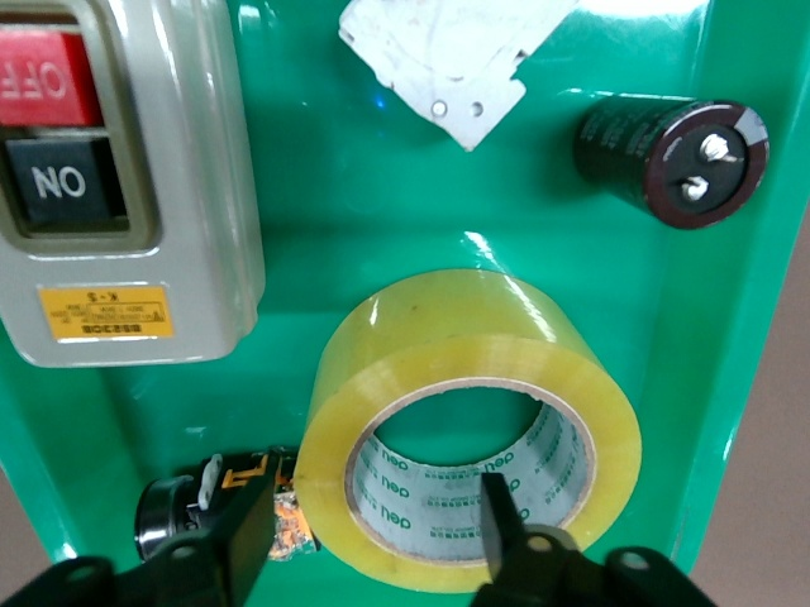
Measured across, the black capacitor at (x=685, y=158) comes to 1.2 inches.
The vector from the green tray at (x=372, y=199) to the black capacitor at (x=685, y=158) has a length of 3.6 inches.
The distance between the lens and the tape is 5.4 inches.
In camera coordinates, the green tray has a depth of 6.4 inches.
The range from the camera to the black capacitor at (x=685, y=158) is 4.5 inches.
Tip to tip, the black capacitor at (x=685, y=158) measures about 2.0 inches.
